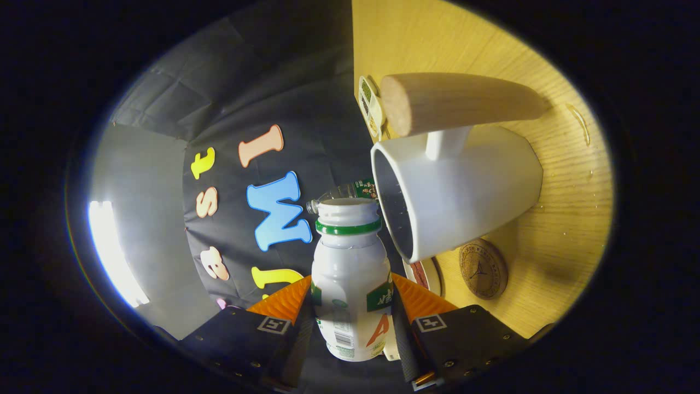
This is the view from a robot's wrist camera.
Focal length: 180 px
[request] is the round white disc near (429, 275) behind the white juice bottle near (350, 268) depth-wise
[reply] Yes
[request] Camera-to-round brown coaster near (483, 268) range?
[reply] 5.3 inches
[request] Distance of point (236, 179) from the lens?
[reply] 32.5 inches
